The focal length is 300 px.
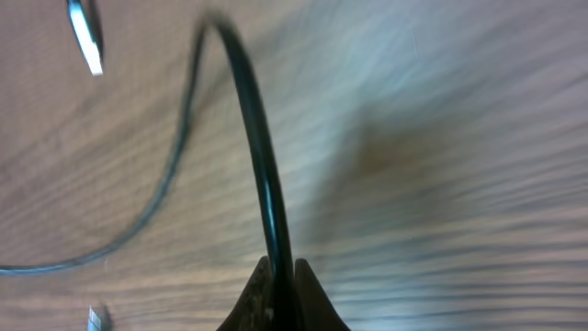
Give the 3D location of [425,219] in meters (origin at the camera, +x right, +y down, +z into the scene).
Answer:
(0.063, 0.026, 0.140)

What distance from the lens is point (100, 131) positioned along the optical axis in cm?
18.7

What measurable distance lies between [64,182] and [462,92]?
0.800ft

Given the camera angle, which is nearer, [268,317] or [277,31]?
[268,317]

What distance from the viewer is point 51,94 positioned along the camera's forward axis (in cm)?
19.5

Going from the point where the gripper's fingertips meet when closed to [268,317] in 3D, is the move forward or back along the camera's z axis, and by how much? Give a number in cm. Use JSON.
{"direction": "back", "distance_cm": 3.4}

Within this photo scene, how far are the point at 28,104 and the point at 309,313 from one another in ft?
0.79

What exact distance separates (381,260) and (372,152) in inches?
2.14

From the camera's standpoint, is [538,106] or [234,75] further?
[234,75]

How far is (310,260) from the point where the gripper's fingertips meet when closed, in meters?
0.07

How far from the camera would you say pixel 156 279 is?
0.619 feet

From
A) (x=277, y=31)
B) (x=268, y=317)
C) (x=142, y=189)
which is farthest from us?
(x=142, y=189)

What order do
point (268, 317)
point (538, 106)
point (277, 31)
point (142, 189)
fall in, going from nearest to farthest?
point (268, 317)
point (538, 106)
point (277, 31)
point (142, 189)

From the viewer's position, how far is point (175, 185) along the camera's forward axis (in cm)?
17.6

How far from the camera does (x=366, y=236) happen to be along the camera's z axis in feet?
0.49

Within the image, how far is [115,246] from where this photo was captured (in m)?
0.20

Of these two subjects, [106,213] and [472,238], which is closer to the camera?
[472,238]

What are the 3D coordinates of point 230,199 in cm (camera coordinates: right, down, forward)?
(-3.4, 2.0, 16.7)

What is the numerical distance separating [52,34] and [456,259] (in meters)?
0.27

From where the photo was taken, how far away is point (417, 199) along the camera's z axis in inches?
5.51

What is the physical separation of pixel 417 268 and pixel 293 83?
10.9 cm

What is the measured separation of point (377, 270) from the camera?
5.87 inches

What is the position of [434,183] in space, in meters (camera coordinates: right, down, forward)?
(0.066, 0.009, 0.137)

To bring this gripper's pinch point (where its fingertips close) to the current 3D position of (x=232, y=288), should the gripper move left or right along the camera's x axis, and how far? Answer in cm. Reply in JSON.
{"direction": "left", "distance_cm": 3.4}

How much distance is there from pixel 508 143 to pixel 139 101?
0.632 feet

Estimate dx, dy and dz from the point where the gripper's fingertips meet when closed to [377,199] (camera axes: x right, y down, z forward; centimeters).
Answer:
(4.2, -1.7, 5.0)

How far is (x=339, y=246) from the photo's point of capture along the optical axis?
6.02 inches
